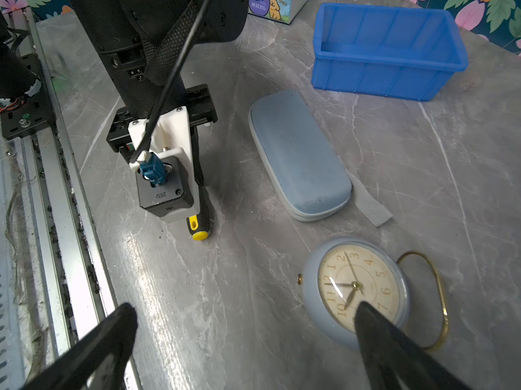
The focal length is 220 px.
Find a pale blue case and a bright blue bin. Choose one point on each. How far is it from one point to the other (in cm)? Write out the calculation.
Pale blue case: at (297, 154), depth ≈ 26.0 cm
Bright blue bin: at (390, 76), depth ≈ 31.8 cm
Gap in the image plane ≈ 18.8 cm
Depth gap = 31.8 - 26.0 = 5.8 cm
Straight-line distance = sqrt(gap in the image plane^2 + depth gap^2) = sqrt(18.8^2 + 5.8^2) = 19.7 cm
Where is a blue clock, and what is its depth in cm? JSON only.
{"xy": [355, 286], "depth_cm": 18.2}
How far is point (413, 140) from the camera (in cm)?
31.2
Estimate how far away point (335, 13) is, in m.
0.370
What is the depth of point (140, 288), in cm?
23.6
